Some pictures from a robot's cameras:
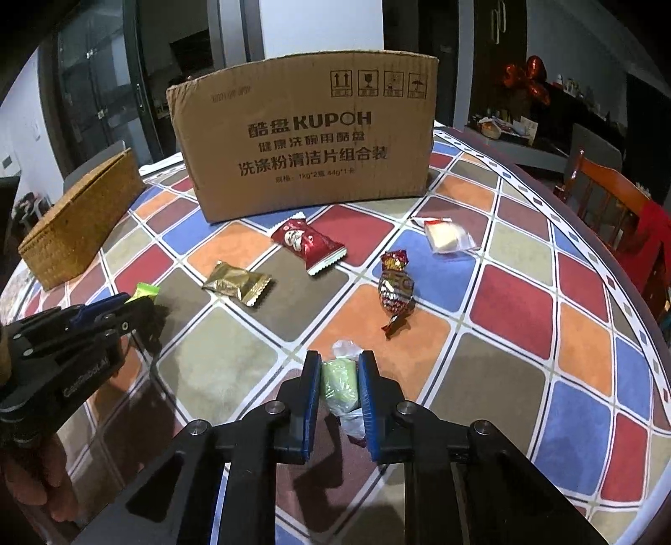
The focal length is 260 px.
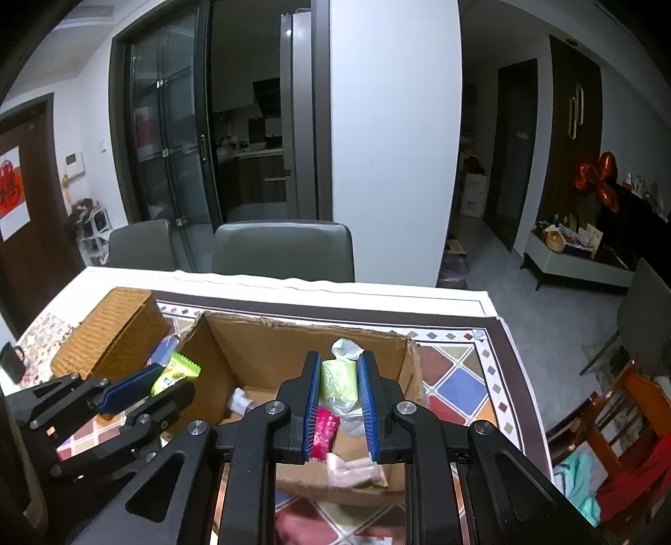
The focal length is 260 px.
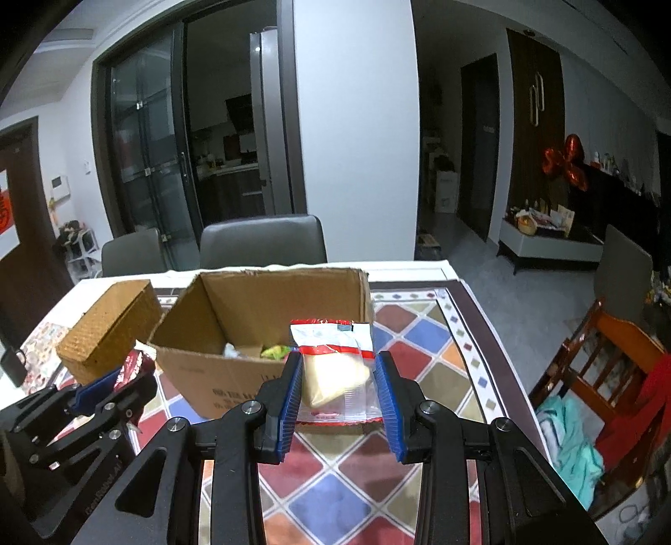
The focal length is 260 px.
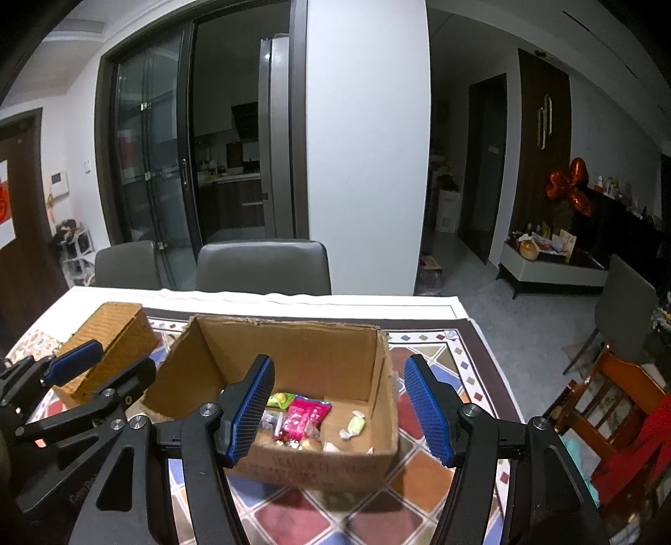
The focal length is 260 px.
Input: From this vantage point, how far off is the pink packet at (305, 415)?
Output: 30.6 cm
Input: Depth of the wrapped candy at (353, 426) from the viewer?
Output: 30.0 cm
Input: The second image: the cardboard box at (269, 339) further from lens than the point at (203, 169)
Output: no
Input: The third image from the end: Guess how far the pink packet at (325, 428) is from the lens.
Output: 27.7 cm
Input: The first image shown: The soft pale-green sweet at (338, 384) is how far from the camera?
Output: 10.9 cm
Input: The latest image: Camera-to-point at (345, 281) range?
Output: 146.1 cm
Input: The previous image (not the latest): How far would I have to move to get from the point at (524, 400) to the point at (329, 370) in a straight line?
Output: 34.2 cm
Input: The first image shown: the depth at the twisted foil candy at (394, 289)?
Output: 15.3 cm
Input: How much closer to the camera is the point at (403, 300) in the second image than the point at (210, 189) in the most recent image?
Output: 246.0 cm
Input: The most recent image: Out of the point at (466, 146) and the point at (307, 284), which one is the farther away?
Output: the point at (466, 146)
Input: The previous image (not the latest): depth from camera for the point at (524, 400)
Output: 27.9 cm
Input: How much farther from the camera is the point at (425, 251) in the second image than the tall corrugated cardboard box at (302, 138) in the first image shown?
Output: 112.9 cm
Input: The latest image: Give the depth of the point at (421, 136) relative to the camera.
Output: 104.0 cm
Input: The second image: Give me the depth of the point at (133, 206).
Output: 139.4 cm
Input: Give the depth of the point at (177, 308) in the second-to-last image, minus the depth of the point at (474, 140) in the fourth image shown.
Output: -222.1 cm
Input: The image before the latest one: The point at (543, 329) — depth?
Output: 133.6 cm
